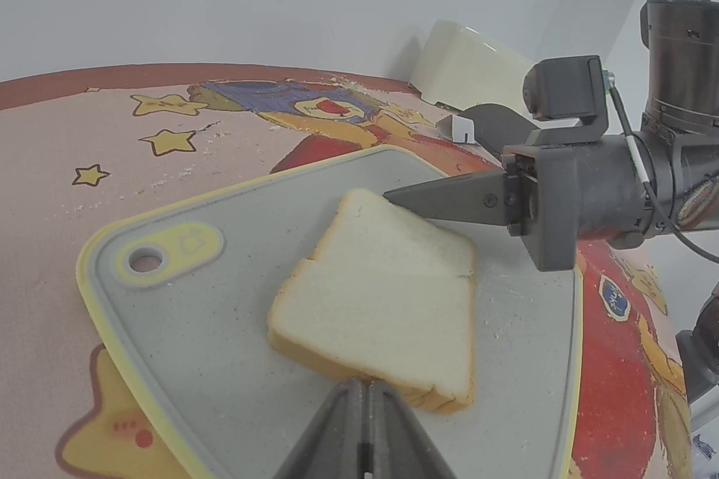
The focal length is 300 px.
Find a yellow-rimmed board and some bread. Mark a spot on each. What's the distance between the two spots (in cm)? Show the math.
Yellow-rimmed board: pixel (192, 332), depth: about 9.2 cm
Bread: pixel (379, 308), depth: about 10.6 cm
Gap across the image: about 6.4 cm
Depth gap = 10.6 - 9.2 = 1.4 cm
Straight-line distance = sqrt(gap across the image^2 + depth gap^2) = sqrt(6.4^2 + 1.4^2) = 6.6 cm
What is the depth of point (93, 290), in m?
0.09
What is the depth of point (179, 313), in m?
0.10
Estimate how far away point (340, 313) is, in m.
0.10
